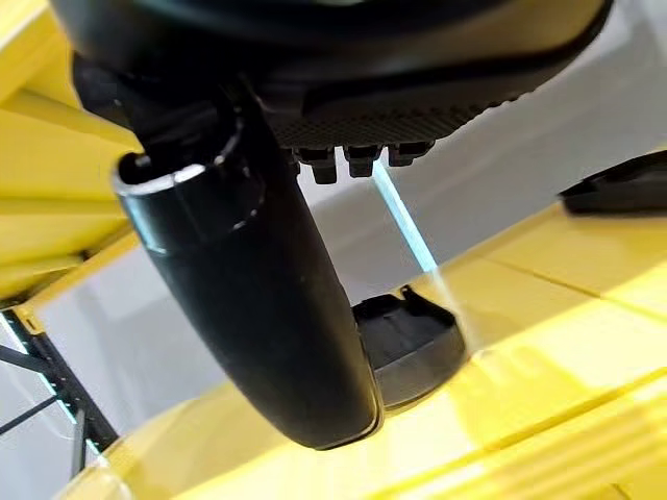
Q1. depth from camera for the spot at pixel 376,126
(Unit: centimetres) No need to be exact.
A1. approx. 6 centimetres

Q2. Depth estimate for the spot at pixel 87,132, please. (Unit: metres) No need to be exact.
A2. approx. 0.20 metres

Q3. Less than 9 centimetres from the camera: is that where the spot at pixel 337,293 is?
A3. yep

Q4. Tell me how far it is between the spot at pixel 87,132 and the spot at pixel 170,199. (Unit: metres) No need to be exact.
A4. approx. 0.22 metres

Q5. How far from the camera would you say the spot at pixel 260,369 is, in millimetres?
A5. approx. 61 millimetres

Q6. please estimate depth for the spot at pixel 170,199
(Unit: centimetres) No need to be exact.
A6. approx. 5 centimetres

